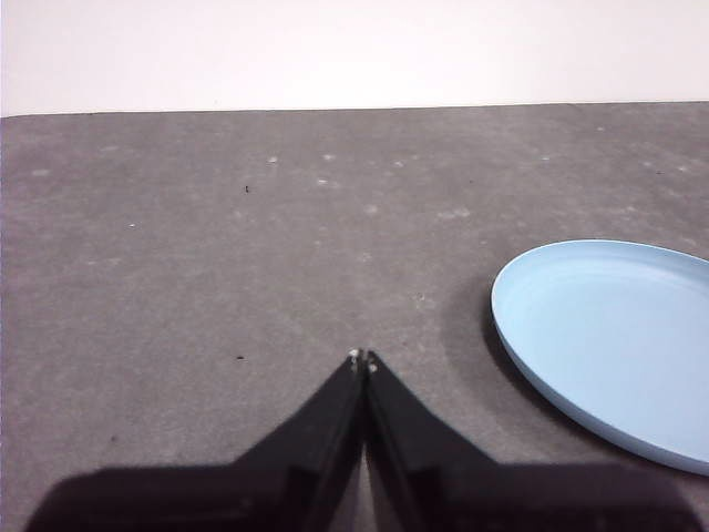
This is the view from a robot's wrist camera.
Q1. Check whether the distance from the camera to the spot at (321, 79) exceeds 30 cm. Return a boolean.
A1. True

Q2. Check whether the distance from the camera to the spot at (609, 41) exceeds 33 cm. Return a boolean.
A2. True

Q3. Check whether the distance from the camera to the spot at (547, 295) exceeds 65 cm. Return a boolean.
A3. False

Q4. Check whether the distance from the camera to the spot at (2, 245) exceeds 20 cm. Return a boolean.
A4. True

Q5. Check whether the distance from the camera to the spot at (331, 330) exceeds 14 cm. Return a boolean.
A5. True

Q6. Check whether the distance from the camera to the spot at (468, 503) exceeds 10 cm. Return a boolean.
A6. False

